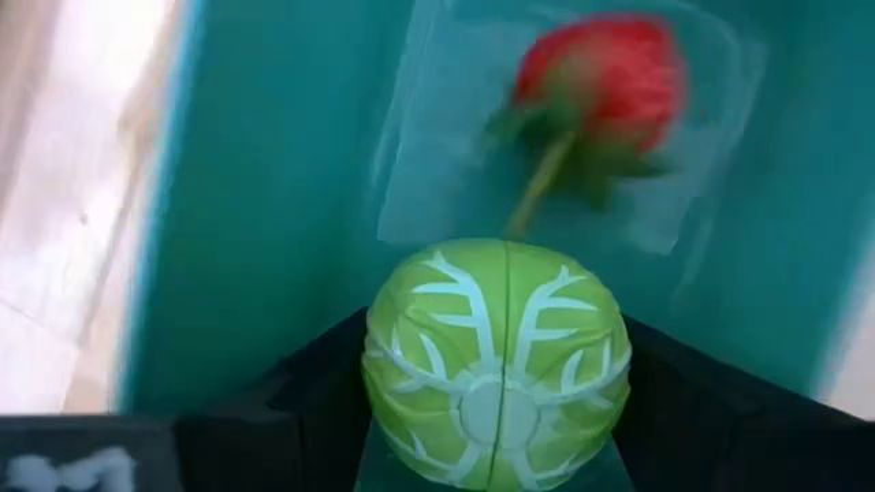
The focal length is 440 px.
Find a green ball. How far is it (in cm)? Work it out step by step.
Pixel: (495, 368)
Endpoints: (361, 364), (629, 364)
Size in the image = 629 - 361 = 268 px
Actual size ≈ 4.7 cm
Depth = focal length · actual size / size in the image = 440 · 4.7 / 268 = 7.7 cm
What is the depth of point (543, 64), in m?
0.10
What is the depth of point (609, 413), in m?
0.08
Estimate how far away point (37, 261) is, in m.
0.16
